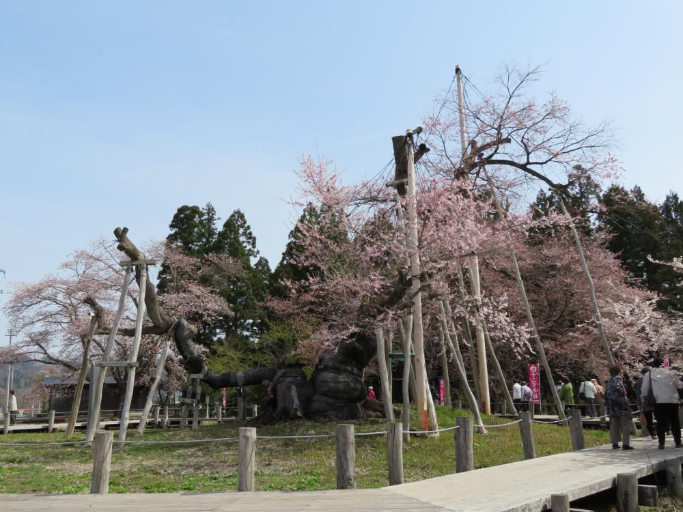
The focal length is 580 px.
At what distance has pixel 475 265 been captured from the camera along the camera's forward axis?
61.6 ft

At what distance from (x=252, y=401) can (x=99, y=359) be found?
8.46 m

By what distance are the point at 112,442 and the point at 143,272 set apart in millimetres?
9614

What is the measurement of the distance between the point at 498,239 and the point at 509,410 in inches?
367

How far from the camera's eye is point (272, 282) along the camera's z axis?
112ft

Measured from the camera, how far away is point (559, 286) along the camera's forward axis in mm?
28250

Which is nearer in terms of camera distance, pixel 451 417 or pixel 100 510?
pixel 100 510

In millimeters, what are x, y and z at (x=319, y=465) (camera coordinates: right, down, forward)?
(-419, 3960, 10891)

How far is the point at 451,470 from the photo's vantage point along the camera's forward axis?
10391 millimetres

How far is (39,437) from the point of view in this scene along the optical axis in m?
20.2

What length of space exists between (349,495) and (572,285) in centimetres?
2418

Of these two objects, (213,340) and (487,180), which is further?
(213,340)

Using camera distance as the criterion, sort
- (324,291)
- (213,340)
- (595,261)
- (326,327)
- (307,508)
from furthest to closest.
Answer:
(213,340) → (595,261) → (324,291) → (326,327) → (307,508)

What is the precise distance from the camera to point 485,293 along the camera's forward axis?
1110 inches

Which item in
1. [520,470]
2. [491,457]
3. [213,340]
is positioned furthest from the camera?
[213,340]

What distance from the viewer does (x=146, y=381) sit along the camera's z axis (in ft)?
99.0

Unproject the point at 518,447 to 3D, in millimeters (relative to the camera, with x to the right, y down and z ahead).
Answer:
(3967, 4305, 12977)

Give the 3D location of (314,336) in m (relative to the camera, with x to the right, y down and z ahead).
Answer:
(-0.96, 2.89, 20.59)

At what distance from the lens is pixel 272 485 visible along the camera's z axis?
8.95m

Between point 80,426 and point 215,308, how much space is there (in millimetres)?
8587

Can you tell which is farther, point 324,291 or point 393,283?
point 324,291

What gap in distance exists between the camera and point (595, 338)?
26.6 meters

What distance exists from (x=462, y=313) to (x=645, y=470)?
7856 mm
